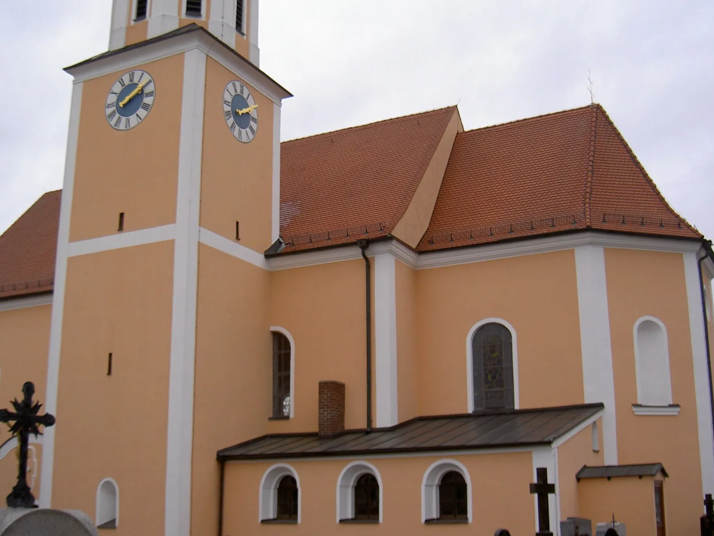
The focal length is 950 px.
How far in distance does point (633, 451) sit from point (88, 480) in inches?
396

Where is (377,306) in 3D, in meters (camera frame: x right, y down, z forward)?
(0.39, 0.74, 18.49)

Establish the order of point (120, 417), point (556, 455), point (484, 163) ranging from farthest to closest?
point (484, 163) → point (120, 417) → point (556, 455)

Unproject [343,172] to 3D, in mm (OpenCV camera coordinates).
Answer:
(-329, -2256, 22320)

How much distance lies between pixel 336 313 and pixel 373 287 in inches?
40.2

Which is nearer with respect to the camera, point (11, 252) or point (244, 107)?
point (244, 107)

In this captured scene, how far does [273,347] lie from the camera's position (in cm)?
1987

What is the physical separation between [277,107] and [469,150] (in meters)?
4.60

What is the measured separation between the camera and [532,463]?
14775 mm

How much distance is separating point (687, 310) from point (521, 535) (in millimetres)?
6105

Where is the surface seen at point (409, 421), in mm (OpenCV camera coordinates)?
(1013, 2972, 18399)

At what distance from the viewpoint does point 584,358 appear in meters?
17.5

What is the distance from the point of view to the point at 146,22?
65.1 ft

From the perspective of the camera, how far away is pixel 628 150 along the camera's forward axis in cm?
2042

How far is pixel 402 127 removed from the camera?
22.9 meters

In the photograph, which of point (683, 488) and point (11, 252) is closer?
point (683, 488)

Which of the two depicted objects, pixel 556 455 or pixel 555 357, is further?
pixel 555 357

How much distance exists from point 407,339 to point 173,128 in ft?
20.6

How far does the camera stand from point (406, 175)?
67.8 feet

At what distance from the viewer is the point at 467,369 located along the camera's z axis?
18580mm

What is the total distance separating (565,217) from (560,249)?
689 mm

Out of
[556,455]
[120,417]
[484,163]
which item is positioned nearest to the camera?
[556,455]

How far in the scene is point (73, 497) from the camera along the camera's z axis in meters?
17.8
